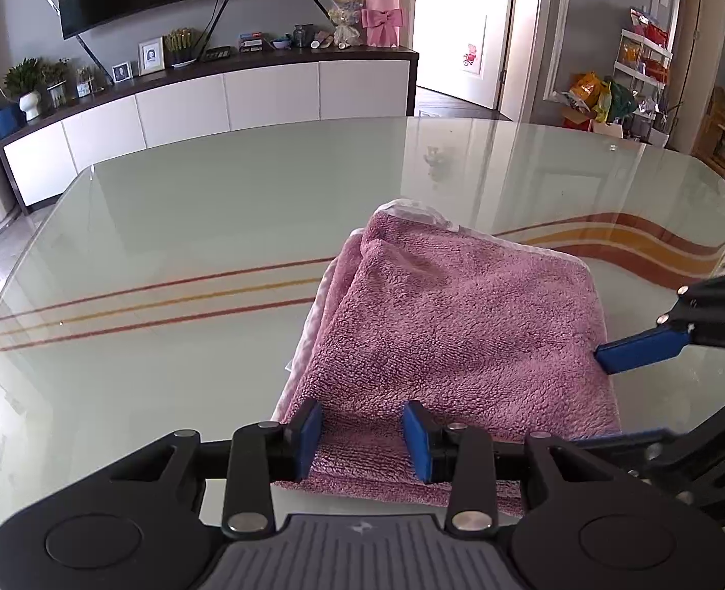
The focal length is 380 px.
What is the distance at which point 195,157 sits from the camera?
1.425ft

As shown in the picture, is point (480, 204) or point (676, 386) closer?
point (676, 386)

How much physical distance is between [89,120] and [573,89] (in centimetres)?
251.0

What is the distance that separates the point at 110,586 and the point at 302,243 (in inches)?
10.89

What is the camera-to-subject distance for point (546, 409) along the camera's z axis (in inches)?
6.02

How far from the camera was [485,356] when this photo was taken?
171 millimetres

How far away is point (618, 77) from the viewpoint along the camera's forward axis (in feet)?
5.86

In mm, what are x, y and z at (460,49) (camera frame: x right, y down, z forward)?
(646, -1627, 2118)

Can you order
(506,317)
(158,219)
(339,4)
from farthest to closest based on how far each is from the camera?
(339,4), (158,219), (506,317)

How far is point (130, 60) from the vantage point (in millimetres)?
1285

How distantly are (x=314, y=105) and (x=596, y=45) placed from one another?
1.80 m

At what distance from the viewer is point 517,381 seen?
163mm

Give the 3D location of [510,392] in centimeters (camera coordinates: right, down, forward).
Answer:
(6.6, 4.2, 16.0)

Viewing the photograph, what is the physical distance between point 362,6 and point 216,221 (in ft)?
5.14

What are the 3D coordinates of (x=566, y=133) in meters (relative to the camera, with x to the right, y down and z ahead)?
(0.362, -0.295, 0.578)

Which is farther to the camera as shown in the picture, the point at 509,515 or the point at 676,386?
the point at 676,386

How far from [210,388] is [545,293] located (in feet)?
0.65

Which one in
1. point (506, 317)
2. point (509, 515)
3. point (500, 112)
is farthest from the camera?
point (500, 112)

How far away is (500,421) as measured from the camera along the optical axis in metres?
0.15

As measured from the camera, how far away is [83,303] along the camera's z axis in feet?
0.82

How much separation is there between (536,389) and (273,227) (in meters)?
0.24

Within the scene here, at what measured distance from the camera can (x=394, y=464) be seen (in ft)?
0.47

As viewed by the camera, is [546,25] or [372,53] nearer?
[372,53]
